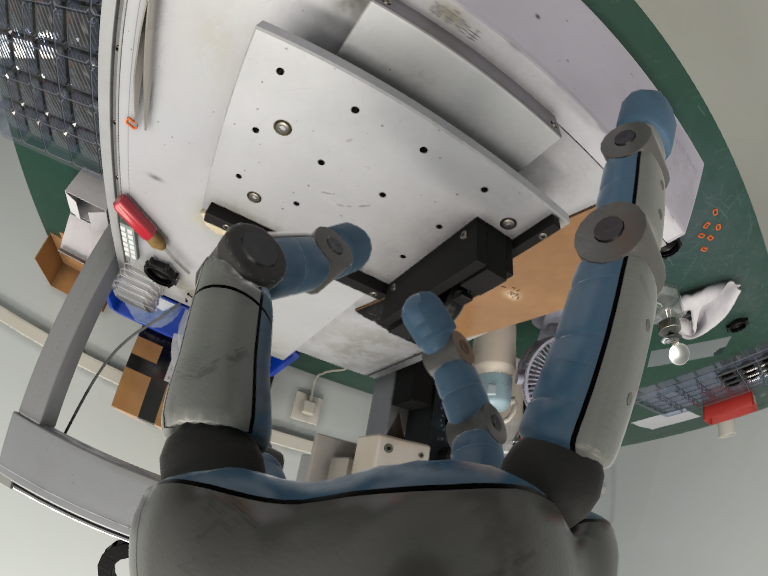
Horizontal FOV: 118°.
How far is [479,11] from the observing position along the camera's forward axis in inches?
5.37

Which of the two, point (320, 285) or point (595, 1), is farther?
point (595, 1)

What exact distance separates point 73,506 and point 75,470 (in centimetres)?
4.2

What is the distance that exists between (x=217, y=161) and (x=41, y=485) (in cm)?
39.7

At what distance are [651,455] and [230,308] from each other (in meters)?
2.280

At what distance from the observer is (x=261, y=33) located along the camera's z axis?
0.120m

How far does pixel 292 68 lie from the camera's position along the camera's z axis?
0.133 meters

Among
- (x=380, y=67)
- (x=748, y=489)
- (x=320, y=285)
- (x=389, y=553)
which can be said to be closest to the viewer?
(x=389, y=553)

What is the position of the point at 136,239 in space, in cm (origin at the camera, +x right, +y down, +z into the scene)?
(-26.8, -5.3, 34.1)

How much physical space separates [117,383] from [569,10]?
41.97 inches

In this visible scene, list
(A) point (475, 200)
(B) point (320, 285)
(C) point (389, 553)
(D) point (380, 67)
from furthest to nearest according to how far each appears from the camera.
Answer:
1. (A) point (475, 200)
2. (D) point (380, 67)
3. (B) point (320, 285)
4. (C) point (389, 553)

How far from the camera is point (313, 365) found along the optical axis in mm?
1004

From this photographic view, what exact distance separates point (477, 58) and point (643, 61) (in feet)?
0.713

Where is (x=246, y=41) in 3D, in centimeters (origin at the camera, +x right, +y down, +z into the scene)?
(-7.4, -13.3, 16.1)

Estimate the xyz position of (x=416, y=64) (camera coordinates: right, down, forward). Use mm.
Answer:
(14, -100, 146)

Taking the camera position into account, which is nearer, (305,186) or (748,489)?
(305,186)

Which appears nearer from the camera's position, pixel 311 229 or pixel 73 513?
pixel 311 229

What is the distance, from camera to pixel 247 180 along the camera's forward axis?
19.4cm

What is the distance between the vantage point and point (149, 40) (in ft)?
0.501

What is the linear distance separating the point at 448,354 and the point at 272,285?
0.070 metres

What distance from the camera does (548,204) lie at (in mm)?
175

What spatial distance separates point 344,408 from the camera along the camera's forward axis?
3.572 feet

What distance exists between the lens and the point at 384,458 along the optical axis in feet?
0.993
